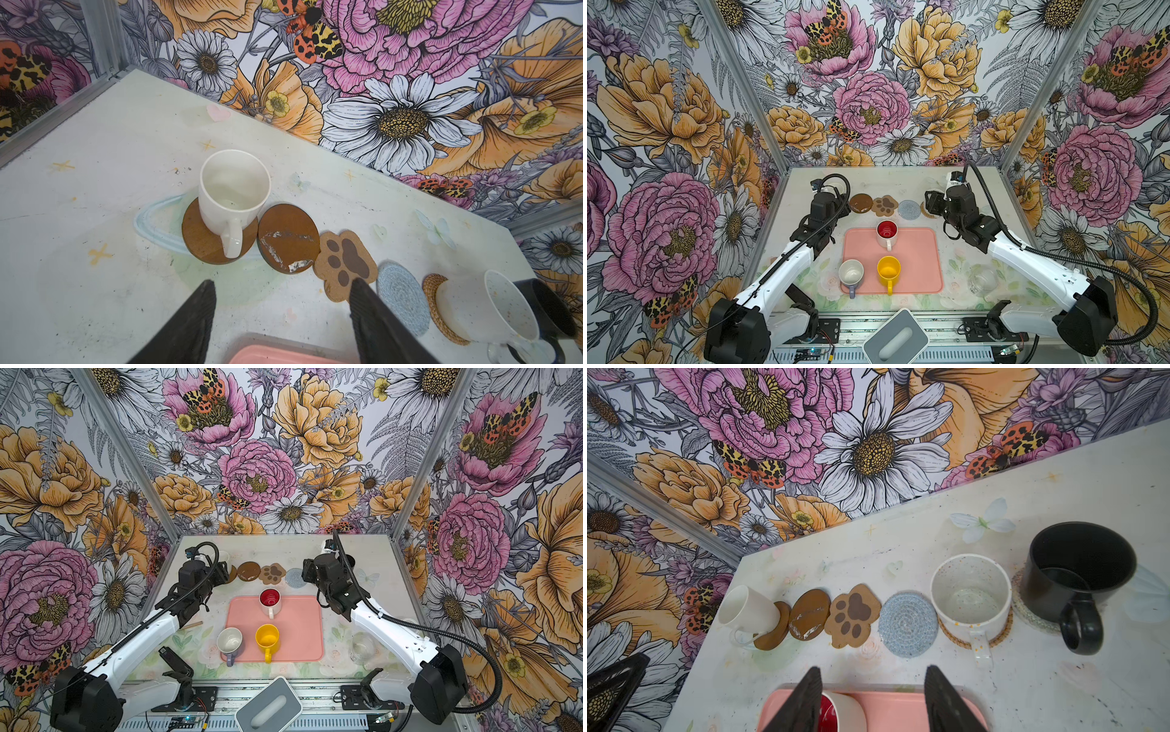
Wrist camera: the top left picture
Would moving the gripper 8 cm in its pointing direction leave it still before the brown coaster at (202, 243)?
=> yep
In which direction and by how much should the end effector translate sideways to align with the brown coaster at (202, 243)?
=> Best guess: 11.0 cm to the left.
